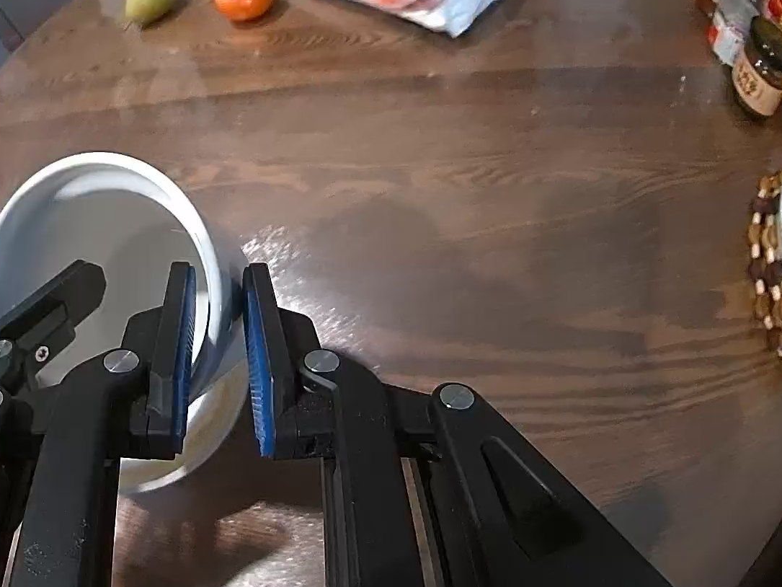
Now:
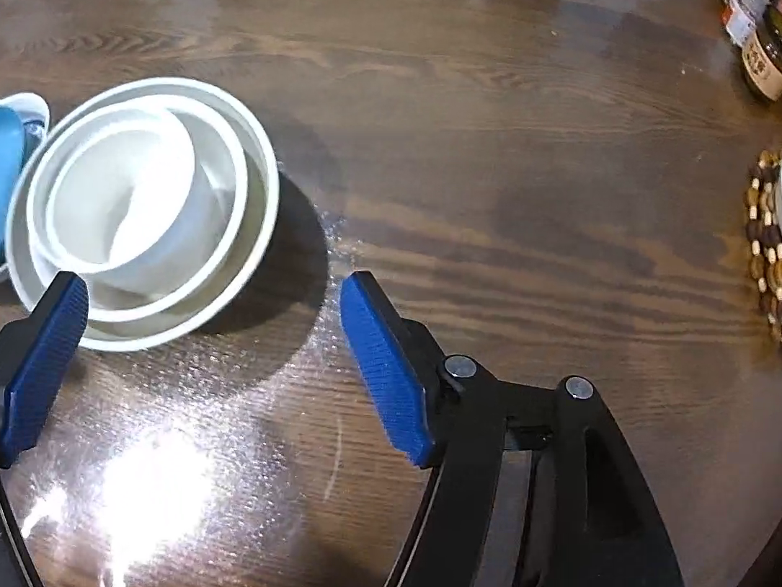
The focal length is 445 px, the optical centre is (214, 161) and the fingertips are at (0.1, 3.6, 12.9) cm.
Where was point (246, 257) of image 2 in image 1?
[237, 400]
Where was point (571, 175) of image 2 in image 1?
[558, 267]
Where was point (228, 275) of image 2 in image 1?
[221, 424]
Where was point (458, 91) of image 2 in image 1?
[438, 199]
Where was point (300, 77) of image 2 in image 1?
[279, 205]
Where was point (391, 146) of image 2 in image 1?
[372, 270]
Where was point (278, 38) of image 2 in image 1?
[256, 164]
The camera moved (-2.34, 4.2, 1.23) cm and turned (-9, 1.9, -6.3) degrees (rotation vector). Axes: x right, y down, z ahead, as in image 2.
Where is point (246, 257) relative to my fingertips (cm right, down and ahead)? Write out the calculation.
Same point in image 1: (237, 400)
Lens distortion: too large to triangulate
Depth ≈ 17.8 cm
Right of the camera = (x - centre x) * depth / focal length = (246 - 214) * 17.8 / 445 = 1.3 cm
Down from the camera = (y - centre y) * depth / focal length = (257 - 161) * 17.8 / 445 = 3.8 cm
From the fingertips = (right, down, depth) - fingertips = (1.3, 3.8, 17.8) - (0.1, 3.6, 12.9) = (1.2, 0.2, 4.9) cm
Is that point where the fingertips would close? no
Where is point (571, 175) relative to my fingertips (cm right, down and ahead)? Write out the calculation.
Same point in image 1: (558, 267)
Lens distortion: too large to triangulate
Depth ≈ 19.6 cm
Right of the camera ≈ 20.6 cm
Down from the camera ≈ 0.8 cm
From the fingertips = (right, down, depth) - fingertips = (20.6, 0.8, 19.6) - (0.1, 3.6, 12.9) = (20.5, -2.8, 6.7) cm
Is that point where the fingertips would close? no
